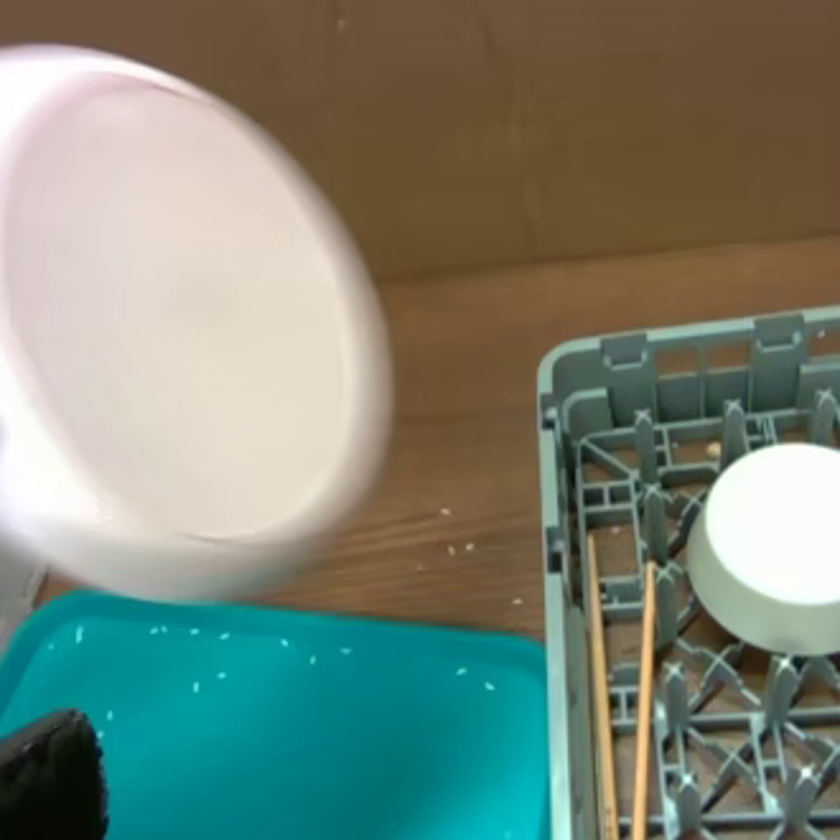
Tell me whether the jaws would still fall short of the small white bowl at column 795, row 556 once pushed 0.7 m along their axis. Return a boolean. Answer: False
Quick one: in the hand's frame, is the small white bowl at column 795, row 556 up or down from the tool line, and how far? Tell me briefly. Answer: Move 0.151 m down.
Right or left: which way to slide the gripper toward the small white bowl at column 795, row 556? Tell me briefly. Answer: Going by the photo, right.
